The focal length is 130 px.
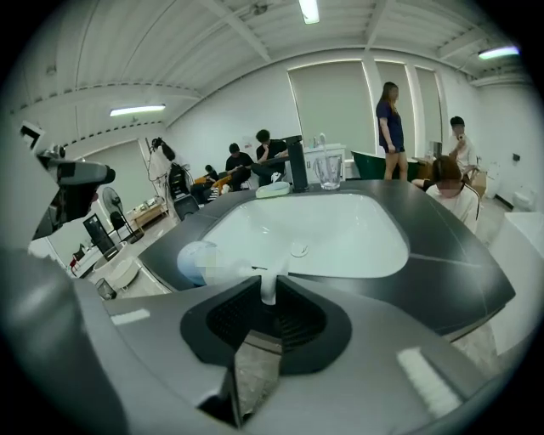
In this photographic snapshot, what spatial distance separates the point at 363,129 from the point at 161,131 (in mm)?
5474

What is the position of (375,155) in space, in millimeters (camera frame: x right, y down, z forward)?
(1696, -918, 1631)

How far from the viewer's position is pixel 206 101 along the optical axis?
2.431 m

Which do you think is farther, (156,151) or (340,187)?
(156,151)

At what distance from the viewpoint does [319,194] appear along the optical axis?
394 millimetres

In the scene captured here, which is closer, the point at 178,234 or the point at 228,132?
the point at 178,234

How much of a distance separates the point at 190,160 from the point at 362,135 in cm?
451.4

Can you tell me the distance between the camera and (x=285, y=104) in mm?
2145

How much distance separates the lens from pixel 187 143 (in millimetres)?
3189

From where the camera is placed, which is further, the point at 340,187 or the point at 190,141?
the point at 190,141

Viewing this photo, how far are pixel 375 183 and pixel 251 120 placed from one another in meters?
2.968

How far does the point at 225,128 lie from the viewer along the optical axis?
8.873 feet

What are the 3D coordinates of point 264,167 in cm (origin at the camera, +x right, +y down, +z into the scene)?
(-7.3, -68.5, 189.0)

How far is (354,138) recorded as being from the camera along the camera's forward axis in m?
2.083

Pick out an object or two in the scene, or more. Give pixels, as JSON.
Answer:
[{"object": "white pump nozzle", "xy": [268, 285]}]

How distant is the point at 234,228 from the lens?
1.297ft

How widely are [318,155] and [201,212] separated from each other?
6.878 ft

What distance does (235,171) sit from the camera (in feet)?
7.273
